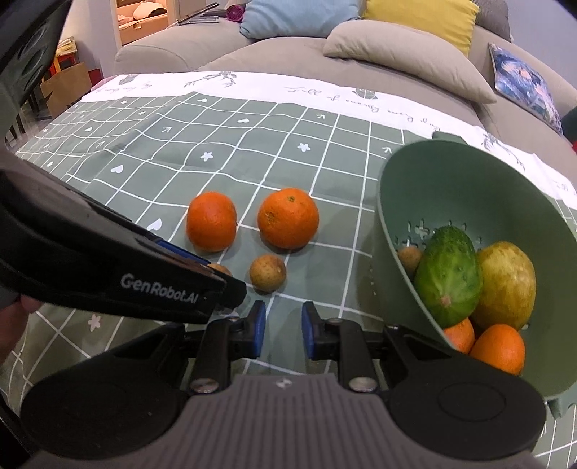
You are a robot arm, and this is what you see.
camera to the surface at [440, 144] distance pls 17.5 cm
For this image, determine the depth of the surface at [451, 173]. 18.9 cm
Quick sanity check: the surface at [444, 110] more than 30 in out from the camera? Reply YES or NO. NO
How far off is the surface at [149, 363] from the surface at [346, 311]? 13.7 cm
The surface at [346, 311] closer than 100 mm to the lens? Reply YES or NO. NO
